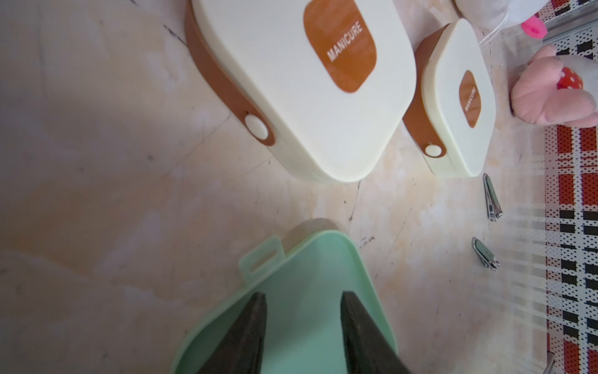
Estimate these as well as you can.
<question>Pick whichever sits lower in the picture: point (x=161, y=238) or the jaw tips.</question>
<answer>The jaw tips.</answer>
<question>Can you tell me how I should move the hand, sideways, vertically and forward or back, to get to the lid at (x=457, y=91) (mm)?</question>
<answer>123 mm right / 75 mm up / 115 mm forward.</answer>
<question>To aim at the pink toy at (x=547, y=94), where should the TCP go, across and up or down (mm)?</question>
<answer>343 mm right / 62 mm up.</answer>
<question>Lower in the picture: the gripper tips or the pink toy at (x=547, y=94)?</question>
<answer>The gripper tips.</answer>
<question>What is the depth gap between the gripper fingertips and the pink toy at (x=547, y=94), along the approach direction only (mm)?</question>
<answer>251 mm.</answer>
